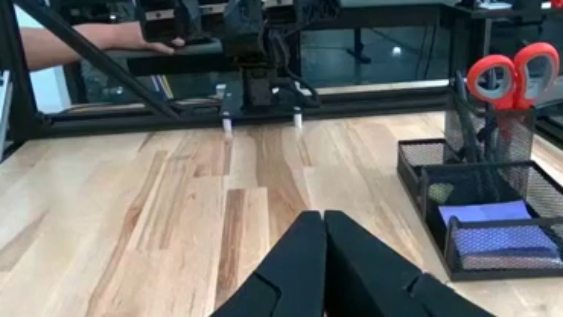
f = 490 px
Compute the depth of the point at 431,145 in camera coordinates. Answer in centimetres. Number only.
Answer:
54.3
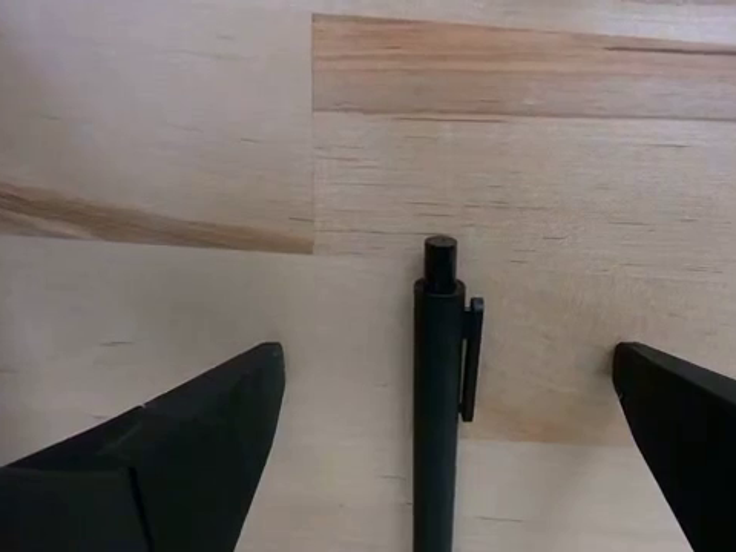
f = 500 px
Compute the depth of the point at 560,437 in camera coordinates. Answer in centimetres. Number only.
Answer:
11.6
